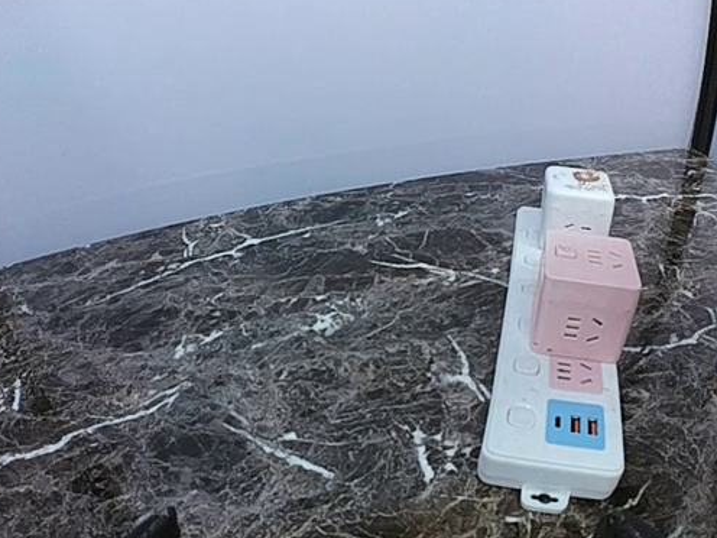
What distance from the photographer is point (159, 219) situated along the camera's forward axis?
582mm

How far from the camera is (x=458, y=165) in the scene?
0.663 m

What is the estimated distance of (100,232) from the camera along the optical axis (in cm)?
56.6

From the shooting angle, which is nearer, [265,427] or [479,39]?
[265,427]

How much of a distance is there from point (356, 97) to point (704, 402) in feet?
1.601

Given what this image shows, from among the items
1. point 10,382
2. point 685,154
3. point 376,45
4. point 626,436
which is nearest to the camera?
point 626,436

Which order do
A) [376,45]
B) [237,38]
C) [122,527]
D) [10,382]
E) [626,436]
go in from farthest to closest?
[376,45] > [237,38] > [10,382] > [626,436] > [122,527]

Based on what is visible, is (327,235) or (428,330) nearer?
(428,330)

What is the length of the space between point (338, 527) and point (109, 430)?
0.176 meters

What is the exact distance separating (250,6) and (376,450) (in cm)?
46.8

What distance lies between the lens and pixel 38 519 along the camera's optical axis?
0.237 metres

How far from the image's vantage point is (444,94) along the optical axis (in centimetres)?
60.4

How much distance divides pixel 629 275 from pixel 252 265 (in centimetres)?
33.2

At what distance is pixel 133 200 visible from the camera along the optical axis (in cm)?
56.0

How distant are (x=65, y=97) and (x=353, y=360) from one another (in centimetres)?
44.0

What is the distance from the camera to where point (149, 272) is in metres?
0.472

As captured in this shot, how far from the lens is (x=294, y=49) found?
529mm

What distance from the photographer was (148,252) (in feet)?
1.662

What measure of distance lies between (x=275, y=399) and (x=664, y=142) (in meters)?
0.796

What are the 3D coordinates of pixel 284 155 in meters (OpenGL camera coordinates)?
(-0.091, 0.138, -0.590)

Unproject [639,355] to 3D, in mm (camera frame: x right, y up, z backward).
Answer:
(209, -63, -324)

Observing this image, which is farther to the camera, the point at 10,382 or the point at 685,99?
the point at 685,99

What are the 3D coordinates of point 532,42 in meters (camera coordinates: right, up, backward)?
(0.232, 0.308, -0.595)
